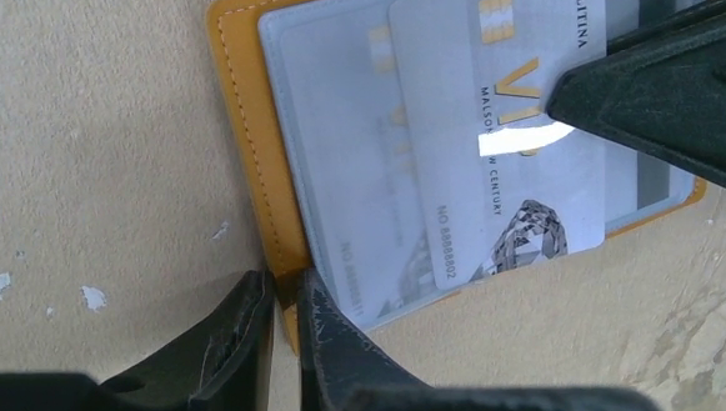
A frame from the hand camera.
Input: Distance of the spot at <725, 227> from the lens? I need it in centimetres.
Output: 22.7
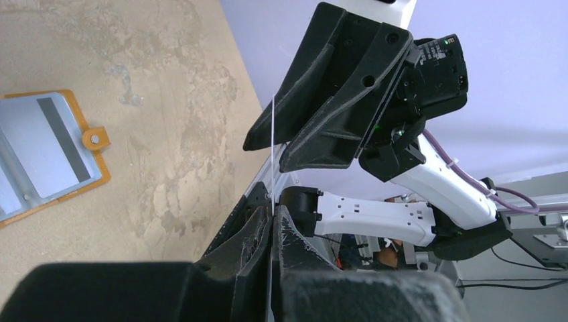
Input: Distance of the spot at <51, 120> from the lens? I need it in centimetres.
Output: 27.2
